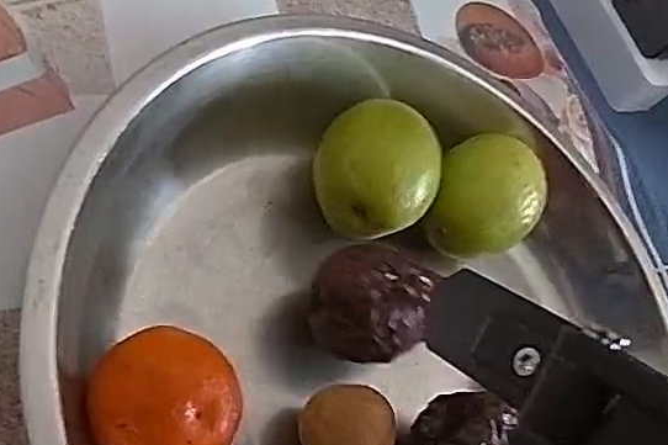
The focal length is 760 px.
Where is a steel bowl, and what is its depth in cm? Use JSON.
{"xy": [180, 212], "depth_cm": 21.0}
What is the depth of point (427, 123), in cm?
22.9
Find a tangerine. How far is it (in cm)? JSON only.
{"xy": [167, 402], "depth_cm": 16.1}
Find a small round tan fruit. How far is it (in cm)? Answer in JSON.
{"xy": [345, 424], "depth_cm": 19.4}
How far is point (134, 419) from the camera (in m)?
0.16
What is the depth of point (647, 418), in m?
0.08
